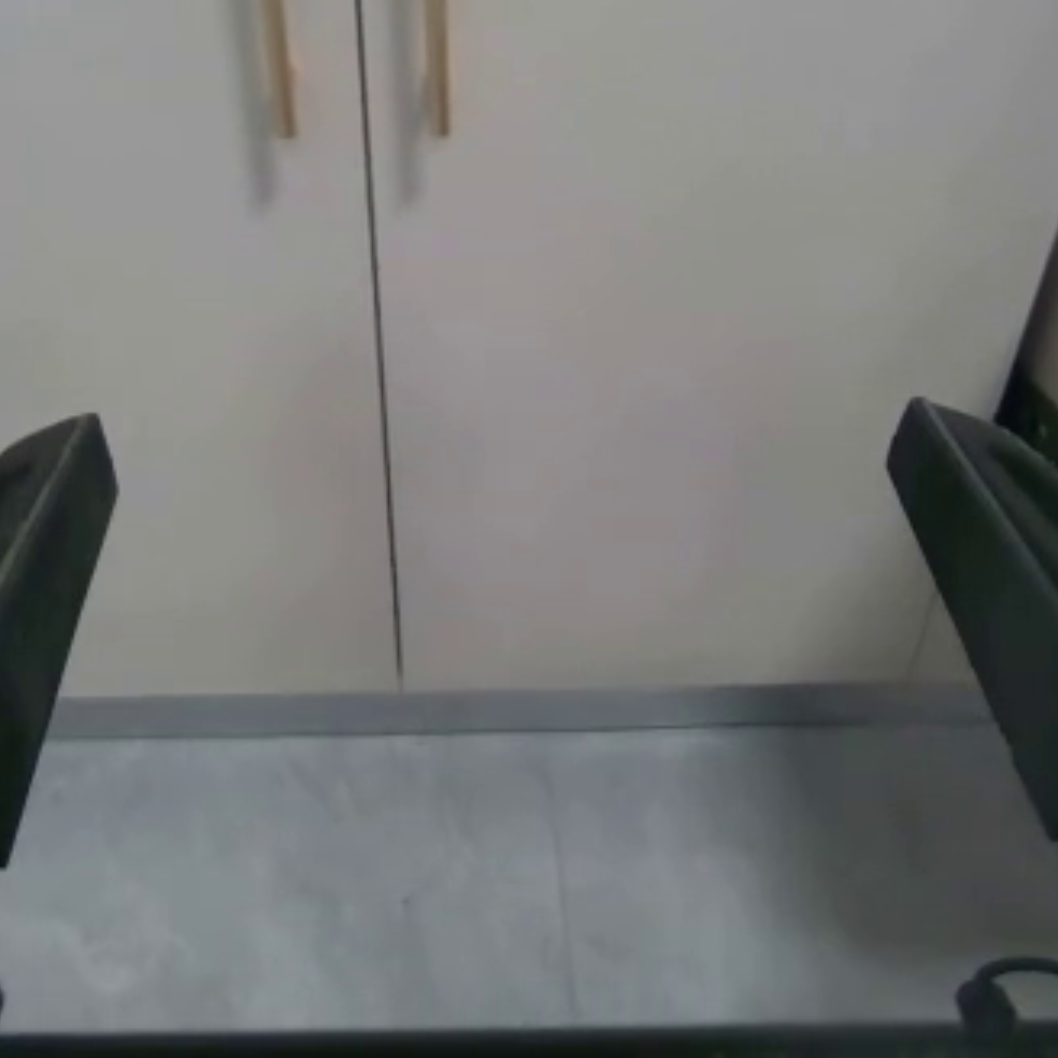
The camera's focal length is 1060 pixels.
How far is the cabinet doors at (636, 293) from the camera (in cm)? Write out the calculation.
True size ≈ 40.4 cm
Opposite edges: (382, 293), (1030, 293)
Apparent size = 1030 - 382 = 648 px
Depth = focal length · true size / apparent size = 1060 · 40.4 / 648 = 66.1 cm
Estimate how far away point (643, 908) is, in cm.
82.9
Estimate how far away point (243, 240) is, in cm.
62.2
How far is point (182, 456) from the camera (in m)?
0.71
